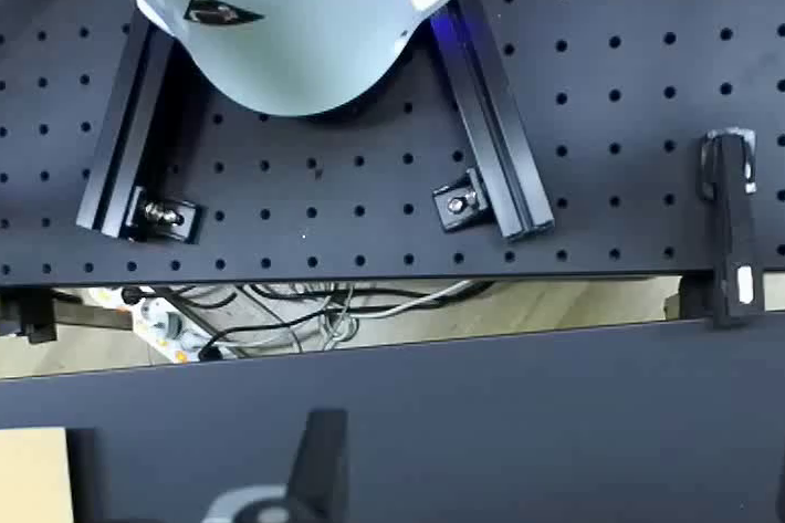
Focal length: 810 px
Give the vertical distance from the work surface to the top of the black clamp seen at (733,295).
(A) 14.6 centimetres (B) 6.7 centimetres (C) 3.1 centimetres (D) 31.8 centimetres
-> (C) 3.1 centimetres
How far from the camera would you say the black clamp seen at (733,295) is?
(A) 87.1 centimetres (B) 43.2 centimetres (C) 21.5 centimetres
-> (B) 43.2 centimetres
